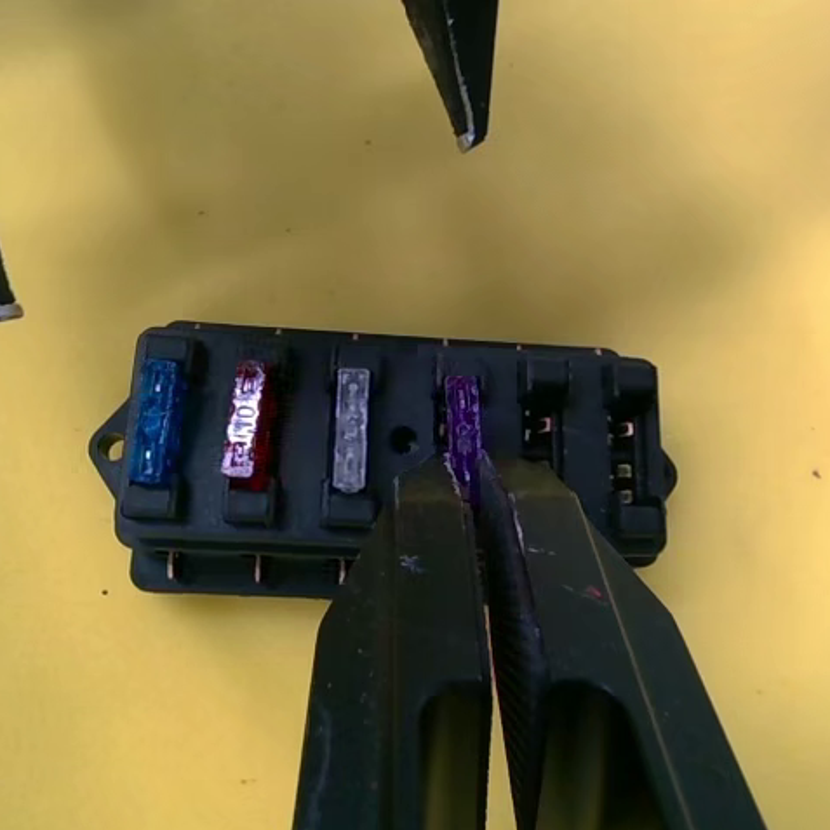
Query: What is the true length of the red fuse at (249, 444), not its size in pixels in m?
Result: 0.022 metres
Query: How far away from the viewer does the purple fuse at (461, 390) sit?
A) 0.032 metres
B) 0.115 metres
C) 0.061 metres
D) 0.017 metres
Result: B
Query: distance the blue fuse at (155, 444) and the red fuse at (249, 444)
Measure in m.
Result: 0.015 metres
